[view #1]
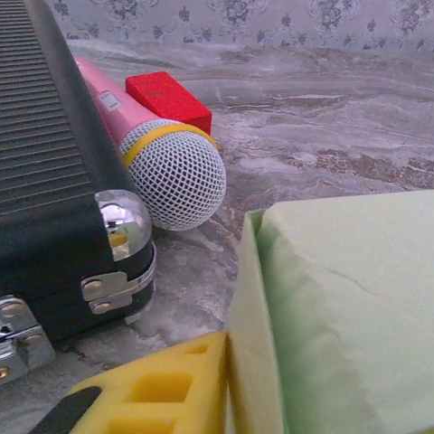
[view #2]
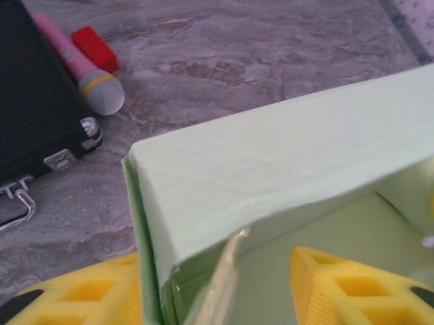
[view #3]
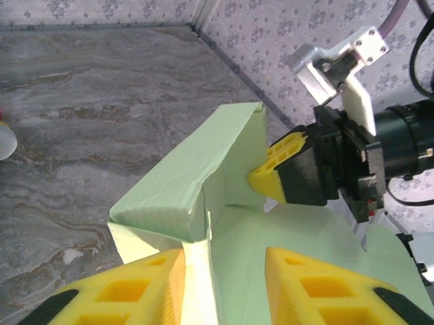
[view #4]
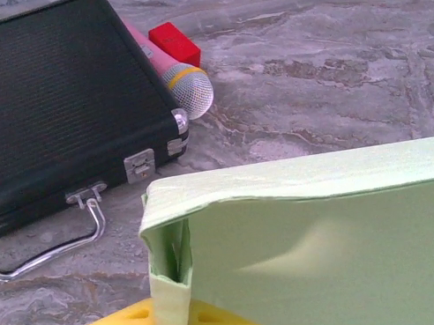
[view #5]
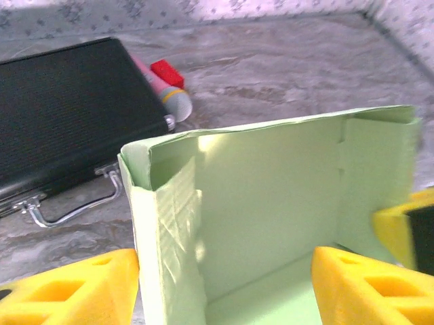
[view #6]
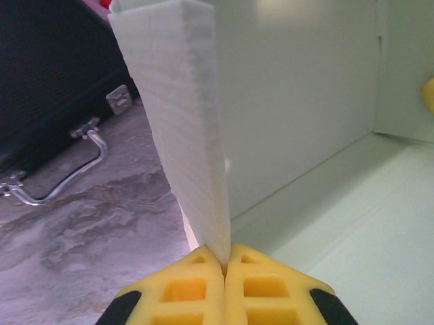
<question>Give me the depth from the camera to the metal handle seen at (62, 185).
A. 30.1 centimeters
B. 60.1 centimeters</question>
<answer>A</answer>
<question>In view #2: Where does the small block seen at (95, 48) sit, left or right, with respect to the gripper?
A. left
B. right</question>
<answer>A</answer>
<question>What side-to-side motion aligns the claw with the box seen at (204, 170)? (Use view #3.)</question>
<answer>Left by 0.9 centimeters.</answer>
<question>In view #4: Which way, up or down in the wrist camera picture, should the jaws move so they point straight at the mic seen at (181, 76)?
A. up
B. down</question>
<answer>A</answer>
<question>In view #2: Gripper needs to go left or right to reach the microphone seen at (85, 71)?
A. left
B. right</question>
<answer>A</answer>
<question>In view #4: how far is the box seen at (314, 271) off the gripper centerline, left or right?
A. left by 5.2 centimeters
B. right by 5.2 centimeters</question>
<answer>B</answer>
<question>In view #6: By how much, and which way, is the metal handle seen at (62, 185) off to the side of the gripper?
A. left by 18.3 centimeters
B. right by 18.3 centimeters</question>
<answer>A</answer>
